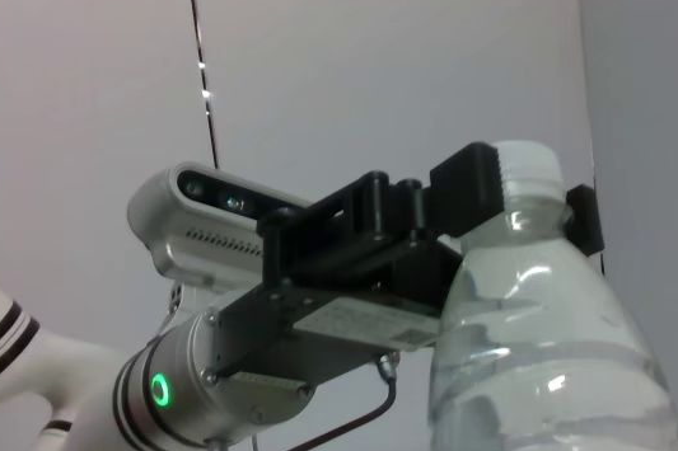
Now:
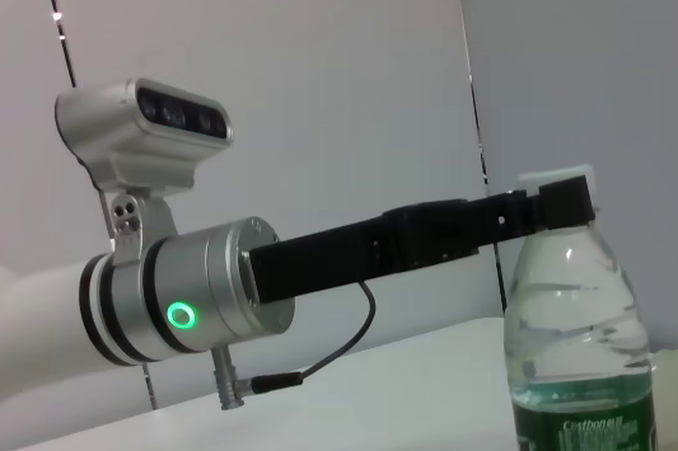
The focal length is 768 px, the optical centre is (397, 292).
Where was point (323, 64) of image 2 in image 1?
hidden
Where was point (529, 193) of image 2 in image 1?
moved
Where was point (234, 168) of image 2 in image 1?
hidden
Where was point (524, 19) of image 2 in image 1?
[657, 149]
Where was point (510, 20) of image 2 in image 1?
[642, 148]
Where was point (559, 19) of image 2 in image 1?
out of view
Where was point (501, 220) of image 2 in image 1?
moved
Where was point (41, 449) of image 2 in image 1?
out of view
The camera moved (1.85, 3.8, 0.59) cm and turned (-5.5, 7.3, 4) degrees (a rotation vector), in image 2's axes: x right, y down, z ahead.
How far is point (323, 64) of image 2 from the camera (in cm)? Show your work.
In image 1: hidden, so can't triangulate
Depth by eye: about 76.3 cm
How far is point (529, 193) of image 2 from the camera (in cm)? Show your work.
In image 1: it moved, so can't triangulate
Depth by eye: about 31.2 cm
